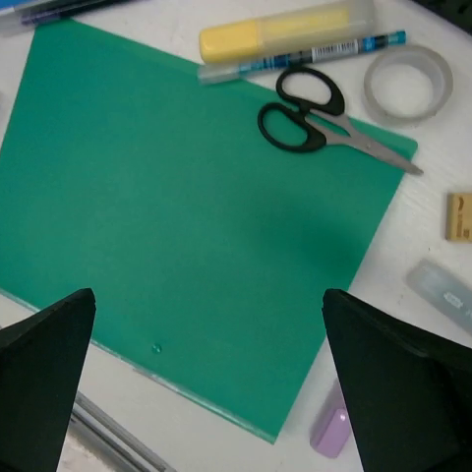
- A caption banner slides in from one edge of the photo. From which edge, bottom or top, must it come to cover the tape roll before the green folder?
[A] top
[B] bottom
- [A] top
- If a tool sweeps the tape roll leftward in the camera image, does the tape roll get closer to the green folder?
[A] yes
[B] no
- [A] yes
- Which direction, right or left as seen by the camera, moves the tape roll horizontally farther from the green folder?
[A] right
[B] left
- [A] right
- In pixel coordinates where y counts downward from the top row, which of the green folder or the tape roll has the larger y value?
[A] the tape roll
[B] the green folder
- [B] the green folder
